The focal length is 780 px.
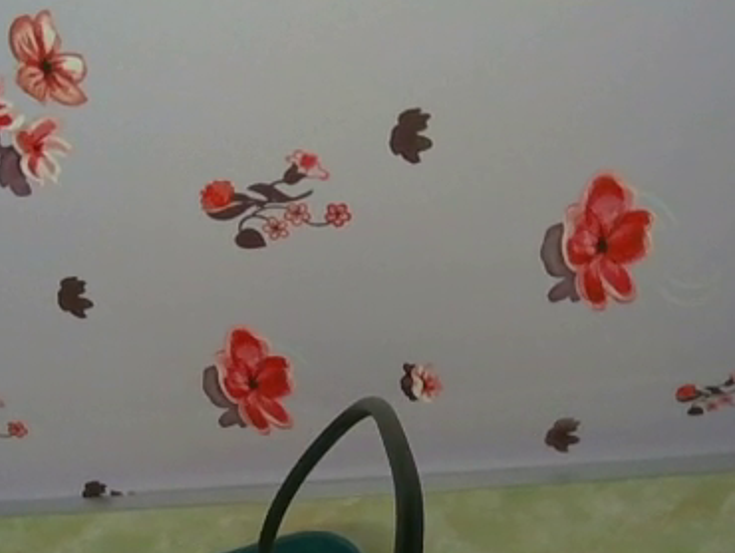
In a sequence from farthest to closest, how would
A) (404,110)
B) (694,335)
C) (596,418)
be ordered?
(596,418) > (694,335) > (404,110)

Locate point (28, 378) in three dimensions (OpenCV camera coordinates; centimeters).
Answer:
(-32.5, 9.9, 74.0)

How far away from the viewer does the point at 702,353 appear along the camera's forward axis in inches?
26.06

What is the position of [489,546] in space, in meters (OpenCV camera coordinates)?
(0.104, 0.230, 0.642)

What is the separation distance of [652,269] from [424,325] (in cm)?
19.5

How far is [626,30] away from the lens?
0.547 meters

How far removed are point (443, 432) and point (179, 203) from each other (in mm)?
319

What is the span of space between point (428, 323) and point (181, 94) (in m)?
0.272

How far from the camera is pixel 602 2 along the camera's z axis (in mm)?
539

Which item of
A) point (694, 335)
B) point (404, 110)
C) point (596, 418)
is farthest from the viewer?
point (596, 418)

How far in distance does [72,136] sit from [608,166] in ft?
1.366

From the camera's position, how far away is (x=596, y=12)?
543 mm

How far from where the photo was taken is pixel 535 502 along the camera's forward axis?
2.221 ft

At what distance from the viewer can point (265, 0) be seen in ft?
1.839

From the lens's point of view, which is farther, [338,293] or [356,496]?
[356,496]

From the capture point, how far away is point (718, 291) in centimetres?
63.4

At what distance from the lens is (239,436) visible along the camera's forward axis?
0.751m

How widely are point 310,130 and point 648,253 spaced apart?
28.6 centimetres

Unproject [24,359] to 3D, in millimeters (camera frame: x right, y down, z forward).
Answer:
(-323, 78, 729)

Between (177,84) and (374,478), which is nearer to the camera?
(177,84)

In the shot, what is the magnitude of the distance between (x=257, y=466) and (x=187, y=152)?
1.066 ft

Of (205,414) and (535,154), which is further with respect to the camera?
(205,414)

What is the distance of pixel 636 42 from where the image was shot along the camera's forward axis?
550 millimetres
